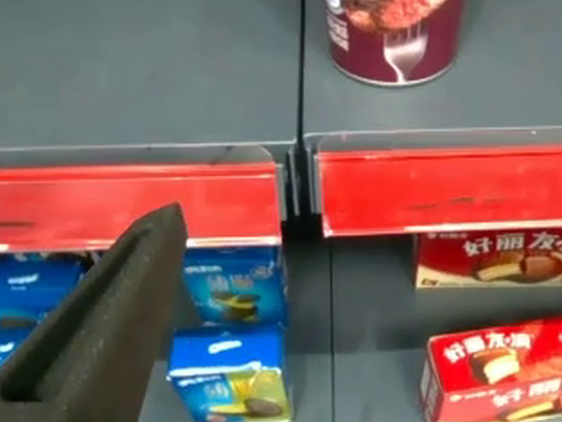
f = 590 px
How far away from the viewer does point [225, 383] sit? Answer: That's 47.3 cm.
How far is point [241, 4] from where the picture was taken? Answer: 37.0 cm.
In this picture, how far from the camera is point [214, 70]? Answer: I'd estimate 33.1 cm.
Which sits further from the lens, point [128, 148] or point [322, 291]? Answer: Probably point [322, 291].
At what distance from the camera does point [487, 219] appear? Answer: Somewhere near 25.5 cm.
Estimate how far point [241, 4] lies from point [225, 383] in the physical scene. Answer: Somewhere around 28.3 cm.
